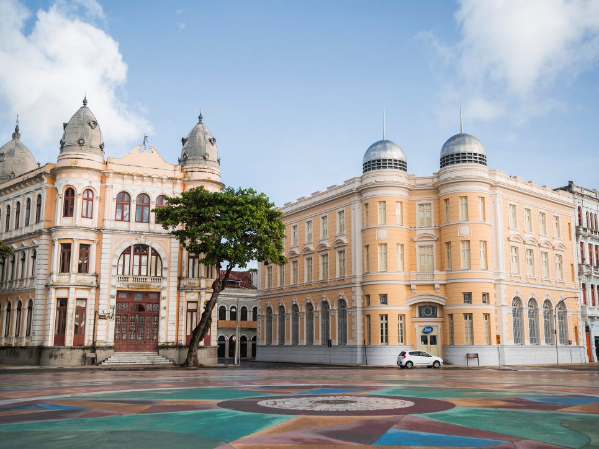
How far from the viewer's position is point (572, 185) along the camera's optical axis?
203 feet

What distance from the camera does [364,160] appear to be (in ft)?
179

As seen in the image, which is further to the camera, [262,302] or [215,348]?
[262,302]

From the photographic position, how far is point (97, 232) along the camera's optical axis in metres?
46.8

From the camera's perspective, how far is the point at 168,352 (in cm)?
4675

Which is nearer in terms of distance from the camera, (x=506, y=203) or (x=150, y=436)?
(x=150, y=436)

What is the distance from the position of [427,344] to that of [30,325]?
3195 centimetres

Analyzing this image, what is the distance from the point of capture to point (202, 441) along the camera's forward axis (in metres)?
11.2

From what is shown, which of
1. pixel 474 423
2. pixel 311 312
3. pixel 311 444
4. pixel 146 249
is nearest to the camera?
pixel 311 444

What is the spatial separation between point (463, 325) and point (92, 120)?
34209 mm

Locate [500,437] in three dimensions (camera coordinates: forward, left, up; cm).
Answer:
(1163, -389, -413)

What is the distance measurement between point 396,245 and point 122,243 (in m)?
22.5

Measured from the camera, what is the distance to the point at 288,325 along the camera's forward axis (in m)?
62.5

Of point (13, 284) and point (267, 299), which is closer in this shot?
point (13, 284)

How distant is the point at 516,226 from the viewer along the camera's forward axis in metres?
53.6

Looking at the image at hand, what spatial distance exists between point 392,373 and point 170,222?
1867cm

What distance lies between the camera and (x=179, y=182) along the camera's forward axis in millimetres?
49339

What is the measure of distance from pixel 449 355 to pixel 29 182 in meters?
37.2

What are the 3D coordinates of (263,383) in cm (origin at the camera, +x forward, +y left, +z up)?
(2594, 155, -684)

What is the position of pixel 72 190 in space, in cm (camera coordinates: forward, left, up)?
(4684, 1756, 261)

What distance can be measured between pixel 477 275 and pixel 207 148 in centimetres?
2466

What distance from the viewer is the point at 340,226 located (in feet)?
185

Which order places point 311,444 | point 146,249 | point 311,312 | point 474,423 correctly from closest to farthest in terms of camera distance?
point 311,444, point 474,423, point 146,249, point 311,312
